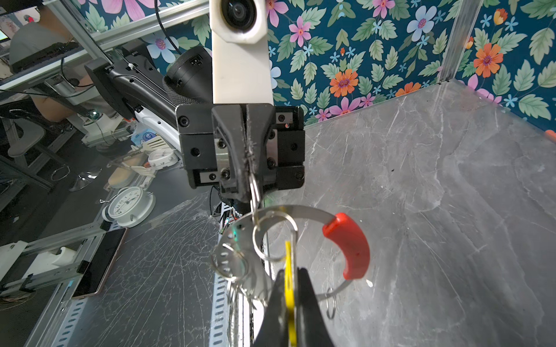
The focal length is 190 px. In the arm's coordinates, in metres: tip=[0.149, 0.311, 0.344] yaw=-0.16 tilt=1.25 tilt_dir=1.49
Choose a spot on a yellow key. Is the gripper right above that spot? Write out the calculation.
Yellow key: at (288, 252)
Spot straight below the gripper: (333, 343)
Error right in the image: about 0.003 m
Error up in the image: about 0.006 m
Image right, in the arm's axes = (cos(yaw), sin(yaw)) = (cos(-0.16), sin(-0.16)) = (0.987, -0.159)
Image up, in the arm's axes = (-sin(yaw), cos(yaw)) = (0.159, 0.987)
Move = error right * image right + error up * image up = 0.003 * (0.987, -0.159) + 0.006 * (0.159, 0.987) = (0.004, 0.005) m
Goal = tip + move = (0.149, 0.311) + (0.004, 0.005) = (0.153, 0.316) m
Length of the move = sqrt(0.004^2 + 0.005^2) = 0.006 m
Lined up (within 0.02 m)? 0.006 < 0.02, so yes
